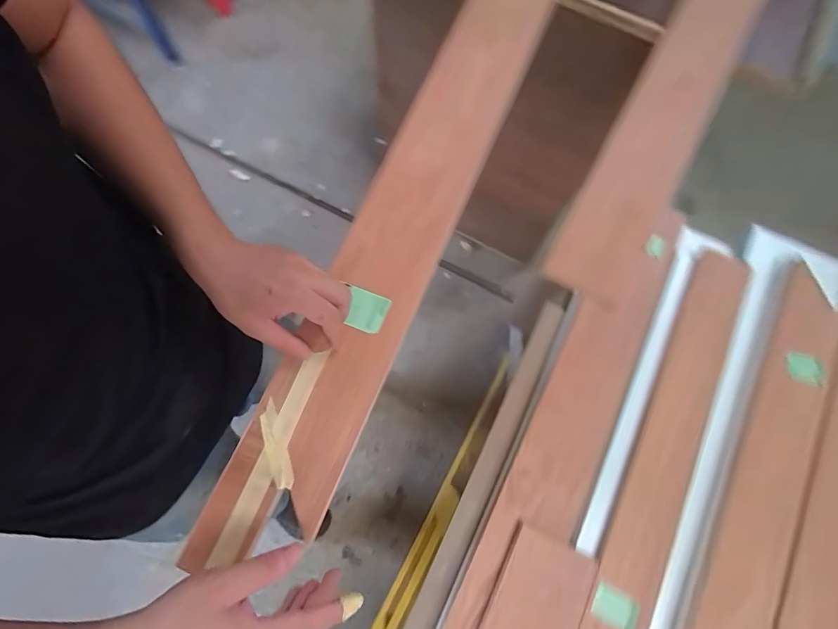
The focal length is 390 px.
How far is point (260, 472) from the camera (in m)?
0.358
